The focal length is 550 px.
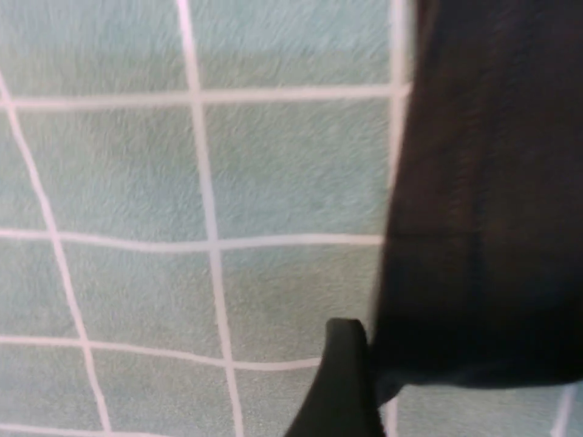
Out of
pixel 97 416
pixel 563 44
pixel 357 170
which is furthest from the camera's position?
pixel 97 416

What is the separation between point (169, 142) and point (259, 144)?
0.075ft

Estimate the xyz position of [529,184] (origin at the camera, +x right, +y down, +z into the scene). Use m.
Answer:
(0.054, -0.008, 0.125)

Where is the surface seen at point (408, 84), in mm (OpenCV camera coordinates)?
(26, -30, 124)

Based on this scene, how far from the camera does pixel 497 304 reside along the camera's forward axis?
0.454 feet

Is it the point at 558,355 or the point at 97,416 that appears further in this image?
the point at 97,416

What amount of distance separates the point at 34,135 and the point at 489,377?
0.448 feet

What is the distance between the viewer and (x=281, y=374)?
16.5cm

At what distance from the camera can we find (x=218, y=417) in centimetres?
17.7

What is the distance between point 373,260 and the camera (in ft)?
0.47

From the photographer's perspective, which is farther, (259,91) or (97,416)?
(97,416)

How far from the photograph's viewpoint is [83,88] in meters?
0.13

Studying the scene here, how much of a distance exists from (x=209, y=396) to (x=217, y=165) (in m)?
0.08

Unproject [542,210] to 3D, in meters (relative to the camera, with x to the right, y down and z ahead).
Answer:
(0.057, -0.002, 0.126)

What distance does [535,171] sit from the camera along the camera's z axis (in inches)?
4.86

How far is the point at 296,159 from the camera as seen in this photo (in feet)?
0.44

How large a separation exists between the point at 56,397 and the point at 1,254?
0.182ft

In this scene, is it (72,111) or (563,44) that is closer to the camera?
(563,44)

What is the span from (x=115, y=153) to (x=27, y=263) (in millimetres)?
49

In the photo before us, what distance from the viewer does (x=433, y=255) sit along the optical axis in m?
0.14

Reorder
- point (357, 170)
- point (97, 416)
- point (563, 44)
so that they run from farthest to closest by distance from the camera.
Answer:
point (97, 416)
point (357, 170)
point (563, 44)

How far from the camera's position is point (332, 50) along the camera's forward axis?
0.12 metres

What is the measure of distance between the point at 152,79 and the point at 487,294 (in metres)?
0.10
